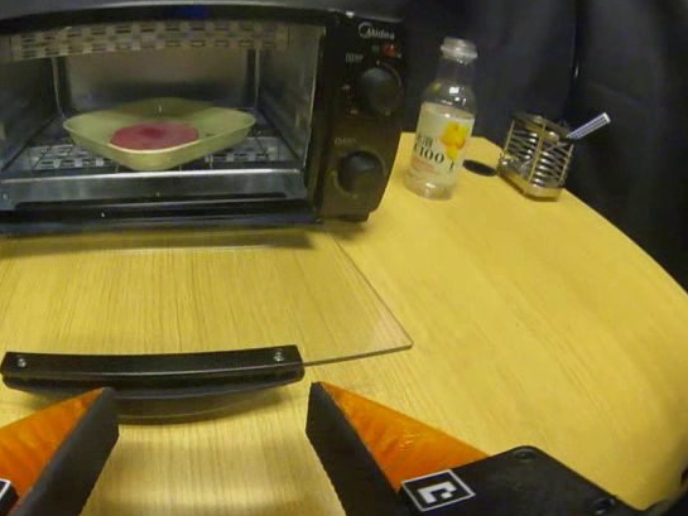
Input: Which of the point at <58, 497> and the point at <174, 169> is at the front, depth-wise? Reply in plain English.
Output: The nearer one is the point at <58, 497>.
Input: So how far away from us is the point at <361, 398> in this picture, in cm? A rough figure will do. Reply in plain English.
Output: Close to 14 cm.
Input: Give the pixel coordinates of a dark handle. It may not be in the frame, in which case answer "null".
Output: <152, 369>
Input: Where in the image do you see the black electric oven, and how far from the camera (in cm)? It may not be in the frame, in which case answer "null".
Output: <351, 117>, 28 cm
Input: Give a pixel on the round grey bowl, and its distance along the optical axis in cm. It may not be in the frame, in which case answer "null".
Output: null
